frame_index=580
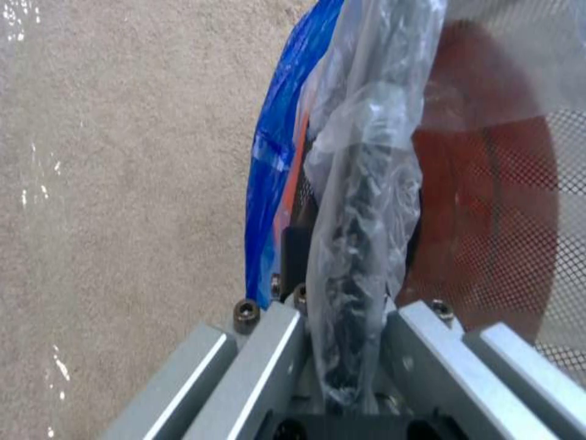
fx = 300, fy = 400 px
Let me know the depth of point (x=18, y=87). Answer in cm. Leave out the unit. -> 37.2
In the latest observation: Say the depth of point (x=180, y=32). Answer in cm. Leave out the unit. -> 44.9
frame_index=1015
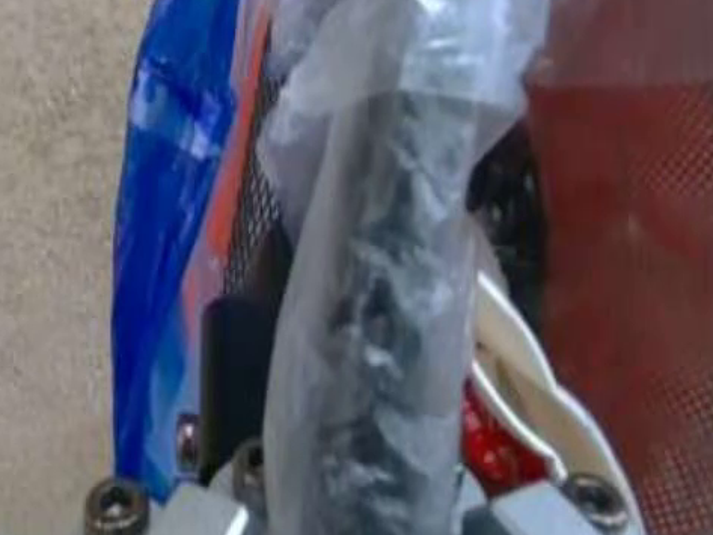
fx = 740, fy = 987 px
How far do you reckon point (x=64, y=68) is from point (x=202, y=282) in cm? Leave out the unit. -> 31.0
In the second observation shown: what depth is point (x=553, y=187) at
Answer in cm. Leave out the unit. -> 28.2
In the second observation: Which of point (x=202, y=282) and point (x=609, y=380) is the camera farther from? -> point (x=609, y=380)
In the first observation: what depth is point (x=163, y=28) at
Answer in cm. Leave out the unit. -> 44.1
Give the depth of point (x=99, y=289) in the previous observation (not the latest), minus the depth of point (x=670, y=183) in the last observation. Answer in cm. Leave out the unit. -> 12.1
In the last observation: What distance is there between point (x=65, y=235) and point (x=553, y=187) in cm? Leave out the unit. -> 25.9
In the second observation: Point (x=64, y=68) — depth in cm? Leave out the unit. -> 40.6
